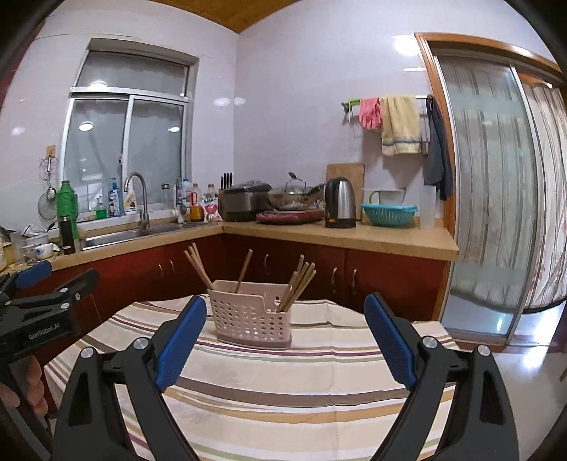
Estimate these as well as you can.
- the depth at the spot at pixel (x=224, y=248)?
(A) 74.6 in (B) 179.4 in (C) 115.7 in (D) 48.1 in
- D
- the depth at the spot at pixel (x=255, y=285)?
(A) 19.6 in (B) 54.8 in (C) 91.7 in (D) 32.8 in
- A
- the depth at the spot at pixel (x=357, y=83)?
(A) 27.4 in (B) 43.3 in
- B
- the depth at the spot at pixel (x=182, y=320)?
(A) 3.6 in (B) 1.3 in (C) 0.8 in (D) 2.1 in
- A
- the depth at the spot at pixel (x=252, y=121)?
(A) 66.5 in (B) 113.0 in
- A
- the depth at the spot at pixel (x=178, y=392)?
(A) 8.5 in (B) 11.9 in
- B
